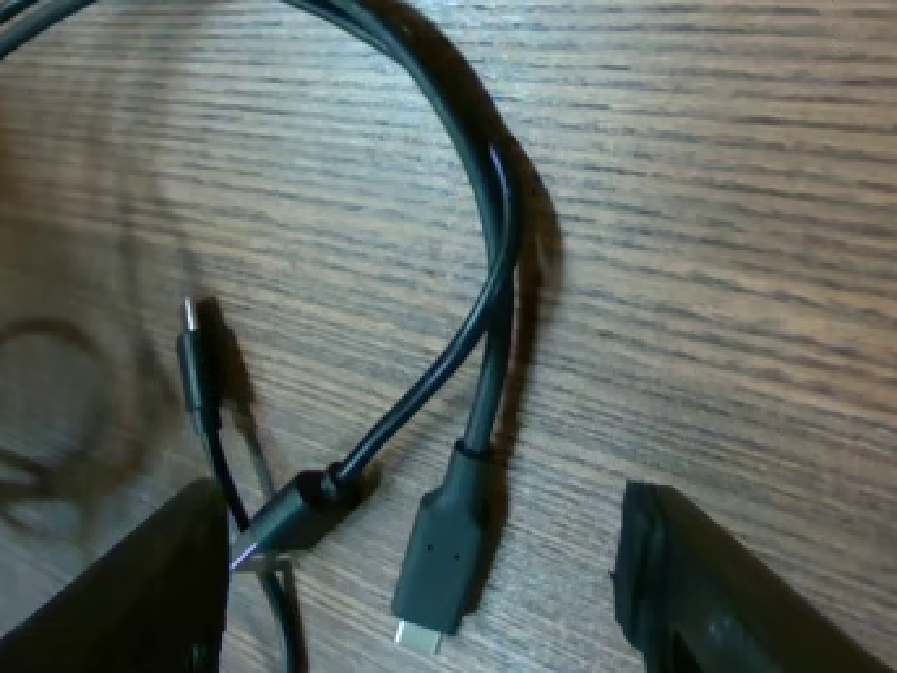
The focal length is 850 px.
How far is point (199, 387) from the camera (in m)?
0.173
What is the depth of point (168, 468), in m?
0.190
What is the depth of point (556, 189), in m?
0.131
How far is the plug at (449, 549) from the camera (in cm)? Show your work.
Physical span: about 1.3 cm
Edges: (409, 538), (482, 558)
Span in pixels = sqrt((482 - 409)^2 + (558 - 538)^2) = 76 px
Distance = focal length * physical span / span in pixels = 850 * 1.3 / 76 = 14.5 cm
